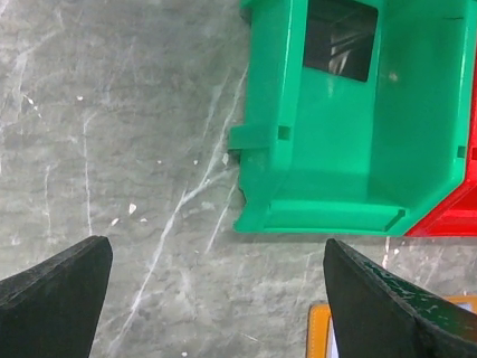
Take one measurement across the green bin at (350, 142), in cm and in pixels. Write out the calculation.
Real size ≈ 12.8 cm
Opposite edges: (250, 69), (470, 88)
Size in pixels = √((470 − 250)² + (88 − 69)²) = 221 px
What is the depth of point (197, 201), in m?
0.28
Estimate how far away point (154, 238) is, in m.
0.28
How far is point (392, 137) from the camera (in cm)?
29.9
